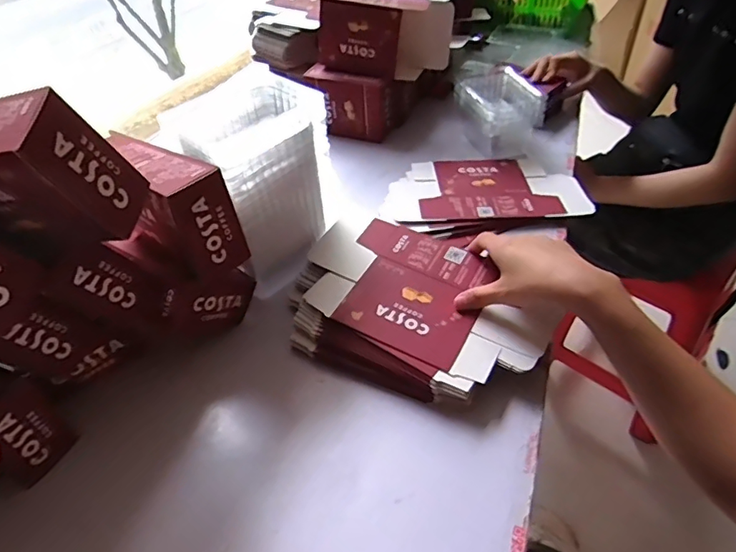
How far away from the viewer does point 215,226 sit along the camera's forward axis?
42.0 cm

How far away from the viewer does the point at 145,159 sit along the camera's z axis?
1.404 ft

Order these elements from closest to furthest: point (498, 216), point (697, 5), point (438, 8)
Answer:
point (498, 216)
point (438, 8)
point (697, 5)

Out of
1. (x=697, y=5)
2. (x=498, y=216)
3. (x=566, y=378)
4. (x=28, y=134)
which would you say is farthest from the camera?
(x=566, y=378)

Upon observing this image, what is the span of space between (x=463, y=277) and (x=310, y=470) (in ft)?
0.730

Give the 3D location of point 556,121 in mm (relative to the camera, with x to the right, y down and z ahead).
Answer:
(324, -265, 860)

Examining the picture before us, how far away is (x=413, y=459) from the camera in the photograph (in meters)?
0.402

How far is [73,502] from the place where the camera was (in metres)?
0.405

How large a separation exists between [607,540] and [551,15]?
1091 mm

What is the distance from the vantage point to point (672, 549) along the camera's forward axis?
3.250ft

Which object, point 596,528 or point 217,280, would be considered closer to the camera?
point 217,280

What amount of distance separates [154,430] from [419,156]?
0.504 m

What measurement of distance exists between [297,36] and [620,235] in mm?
629

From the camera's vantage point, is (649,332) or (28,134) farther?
(649,332)

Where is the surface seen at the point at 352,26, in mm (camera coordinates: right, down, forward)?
(-20, -347, 703)

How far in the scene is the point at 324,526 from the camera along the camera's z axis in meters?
0.376

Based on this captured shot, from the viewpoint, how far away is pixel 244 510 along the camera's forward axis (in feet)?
1.284

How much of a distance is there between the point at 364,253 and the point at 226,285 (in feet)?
0.454

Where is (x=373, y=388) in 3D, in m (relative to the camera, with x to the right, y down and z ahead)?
(0.005, 0.101, 0.455)

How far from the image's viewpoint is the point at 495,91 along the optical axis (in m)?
0.754

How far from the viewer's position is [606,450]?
1114mm

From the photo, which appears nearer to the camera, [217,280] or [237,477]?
[237,477]

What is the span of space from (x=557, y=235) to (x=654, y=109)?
0.512 meters
